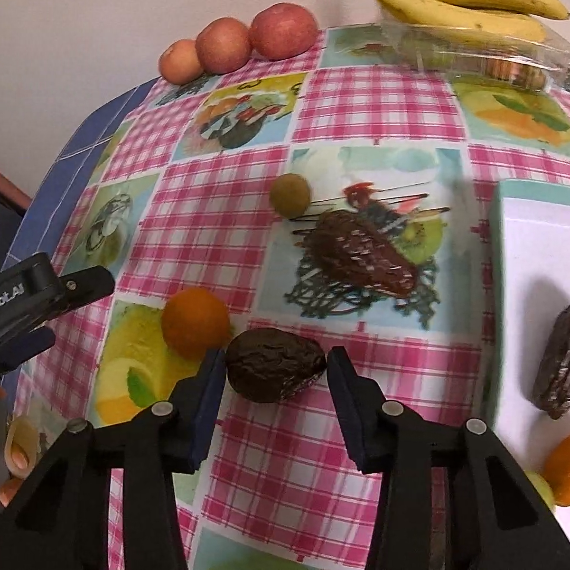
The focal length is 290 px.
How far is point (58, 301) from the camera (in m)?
0.094
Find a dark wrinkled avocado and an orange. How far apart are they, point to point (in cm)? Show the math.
Dark wrinkled avocado: at (270, 363), depth ≈ 11.2 cm
Orange: at (194, 318), depth ≈ 13.8 cm
Offset in the image plane ≈ 4.0 cm
Depth offset = 13.8 − 11.2 = 2.6 cm
Straight-line distance = √(offset in the image plane² + depth offset²) = √(4.0² + 2.6²) = 4.8 cm
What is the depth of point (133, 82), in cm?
41.6
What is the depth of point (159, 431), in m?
0.065
